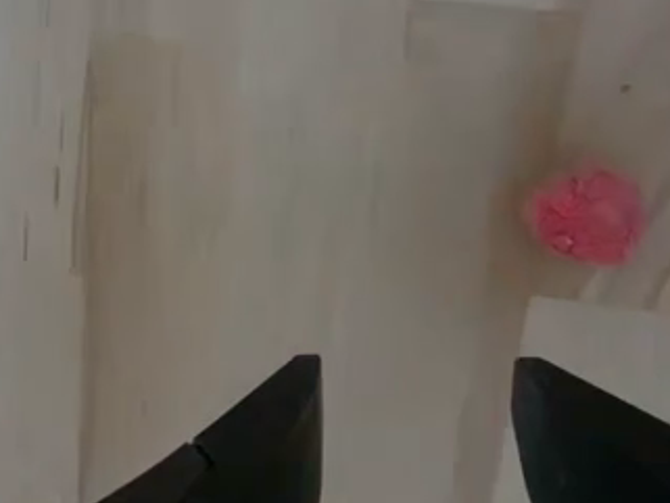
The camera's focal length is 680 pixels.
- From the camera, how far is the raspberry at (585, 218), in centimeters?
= 17.6
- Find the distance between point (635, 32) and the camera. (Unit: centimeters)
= 18.1
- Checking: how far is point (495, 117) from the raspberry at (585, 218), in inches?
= 1.5
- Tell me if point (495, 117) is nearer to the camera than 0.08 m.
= No
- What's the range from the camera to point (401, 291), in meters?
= 0.203
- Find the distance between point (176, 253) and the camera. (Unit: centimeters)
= 21.4
